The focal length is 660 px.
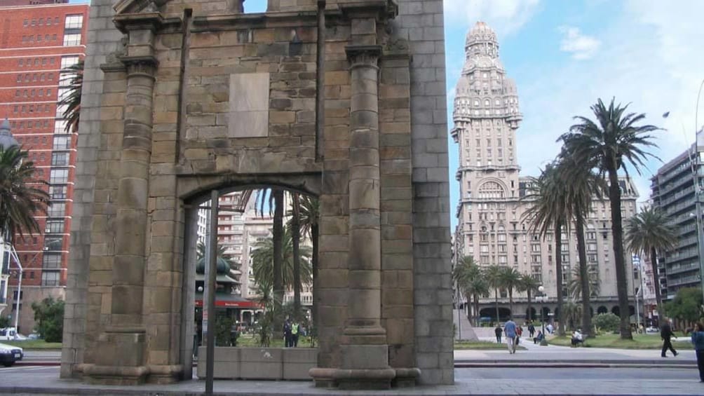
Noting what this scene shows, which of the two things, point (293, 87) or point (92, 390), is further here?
point (293, 87)

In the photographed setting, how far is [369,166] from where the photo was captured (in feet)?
51.9

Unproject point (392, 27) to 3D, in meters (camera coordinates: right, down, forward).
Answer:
(1.07, -4.53, 17.53)

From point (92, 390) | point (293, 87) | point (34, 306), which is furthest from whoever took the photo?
point (34, 306)

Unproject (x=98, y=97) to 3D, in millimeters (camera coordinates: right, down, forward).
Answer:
(-7099, -2828, 18453)

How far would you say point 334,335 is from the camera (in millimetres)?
15594

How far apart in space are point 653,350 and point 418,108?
89.5 feet

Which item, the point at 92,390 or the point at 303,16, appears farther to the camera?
the point at 303,16

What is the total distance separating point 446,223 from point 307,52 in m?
5.71

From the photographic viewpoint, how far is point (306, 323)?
26.1 meters

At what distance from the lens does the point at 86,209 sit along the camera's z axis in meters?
18.0

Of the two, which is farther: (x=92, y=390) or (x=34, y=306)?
(x=34, y=306)

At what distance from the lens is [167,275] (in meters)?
16.5

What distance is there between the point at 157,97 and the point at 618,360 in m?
21.3

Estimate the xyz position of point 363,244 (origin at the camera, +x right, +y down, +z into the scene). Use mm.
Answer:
(270, 1097, 15391)

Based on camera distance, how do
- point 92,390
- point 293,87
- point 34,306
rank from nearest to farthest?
point 92,390, point 293,87, point 34,306

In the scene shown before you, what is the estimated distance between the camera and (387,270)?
15961 millimetres

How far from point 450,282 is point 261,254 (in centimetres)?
5126

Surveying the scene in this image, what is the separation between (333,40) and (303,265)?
2012 inches

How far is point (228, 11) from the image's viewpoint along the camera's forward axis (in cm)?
1780

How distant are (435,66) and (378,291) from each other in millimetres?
6161

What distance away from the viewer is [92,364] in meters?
16.2

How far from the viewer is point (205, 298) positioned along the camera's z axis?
2183 centimetres
